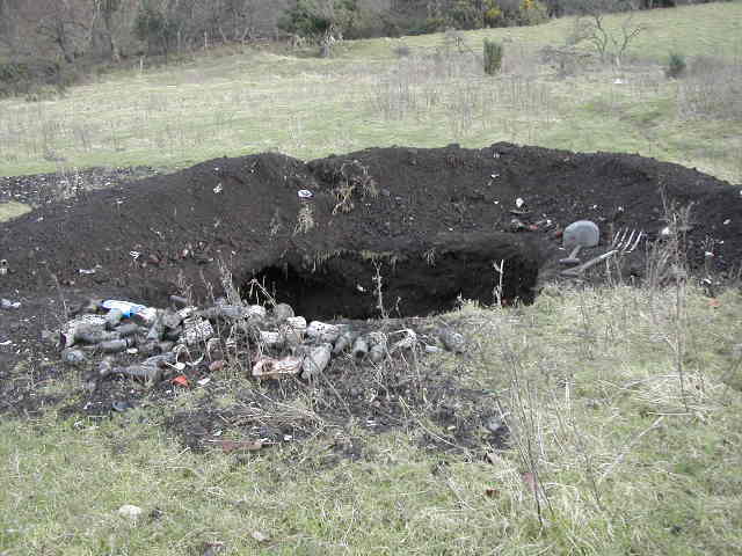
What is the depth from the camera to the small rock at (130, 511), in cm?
289.5
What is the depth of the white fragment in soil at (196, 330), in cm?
429.7
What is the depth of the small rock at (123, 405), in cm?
367.6
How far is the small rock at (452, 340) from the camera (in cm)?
417.6
